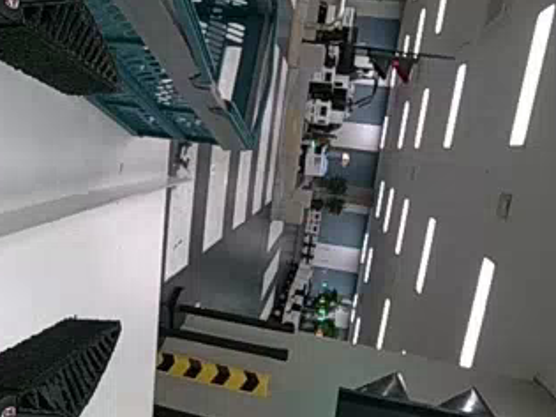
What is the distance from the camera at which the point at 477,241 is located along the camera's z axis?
4.367m

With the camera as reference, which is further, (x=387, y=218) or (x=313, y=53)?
(x=387, y=218)

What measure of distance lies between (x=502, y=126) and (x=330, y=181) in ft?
31.008

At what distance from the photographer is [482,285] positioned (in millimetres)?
3956

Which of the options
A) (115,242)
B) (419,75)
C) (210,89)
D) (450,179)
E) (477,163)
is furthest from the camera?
(419,75)

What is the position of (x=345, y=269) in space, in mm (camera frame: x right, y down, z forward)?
(2419, 2212, 13993)

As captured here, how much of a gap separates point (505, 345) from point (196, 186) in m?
2.961

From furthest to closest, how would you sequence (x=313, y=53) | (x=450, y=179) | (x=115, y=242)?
(x=313, y=53) → (x=450, y=179) → (x=115, y=242)

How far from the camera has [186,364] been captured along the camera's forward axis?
8.060ft

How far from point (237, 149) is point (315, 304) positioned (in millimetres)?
10641

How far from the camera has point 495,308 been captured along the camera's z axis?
3667 millimetres

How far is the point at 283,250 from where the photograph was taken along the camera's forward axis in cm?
958.3

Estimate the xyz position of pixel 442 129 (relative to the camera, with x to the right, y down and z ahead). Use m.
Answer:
(2.768, -1.330, 6.536)

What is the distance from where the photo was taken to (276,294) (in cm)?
938.7

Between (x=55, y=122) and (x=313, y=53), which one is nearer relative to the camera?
(x=55, y=122)

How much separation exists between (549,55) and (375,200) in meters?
10.242

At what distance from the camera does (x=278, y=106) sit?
19.086 ft

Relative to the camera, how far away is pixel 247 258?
5.301 meters

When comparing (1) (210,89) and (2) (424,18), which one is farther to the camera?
(2) (424,18)

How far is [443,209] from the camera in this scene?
5.791 meters

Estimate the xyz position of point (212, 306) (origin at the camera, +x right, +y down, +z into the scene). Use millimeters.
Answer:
(-668, 1001, 3890)

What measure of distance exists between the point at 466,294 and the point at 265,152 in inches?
121.02

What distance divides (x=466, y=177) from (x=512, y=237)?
1.648 meters
